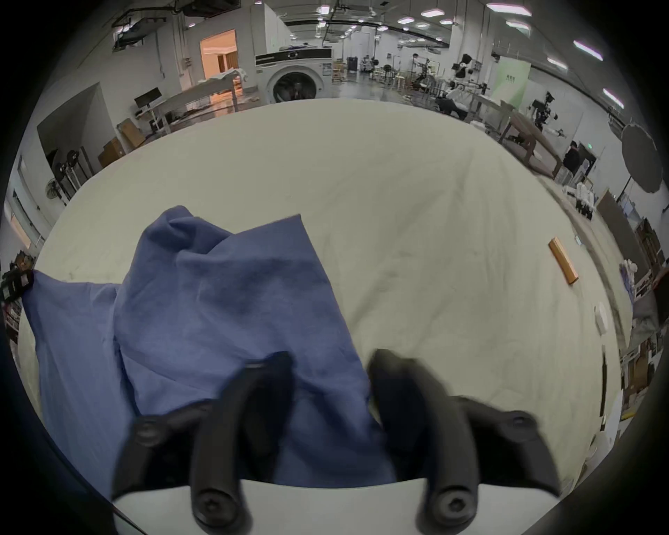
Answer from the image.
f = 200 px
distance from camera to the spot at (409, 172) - 21.4 centimeters.
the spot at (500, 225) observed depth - 17.7 centimeters.
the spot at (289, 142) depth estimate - 25.5 centimeters.
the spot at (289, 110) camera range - 38.1 centimeters.
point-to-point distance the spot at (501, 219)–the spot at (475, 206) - 4.2 centimeters.
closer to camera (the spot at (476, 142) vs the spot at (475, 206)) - The spot at (475, 206).
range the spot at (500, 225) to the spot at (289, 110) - 50.1 centimeters.
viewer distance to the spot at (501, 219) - 18.3 centimeters.
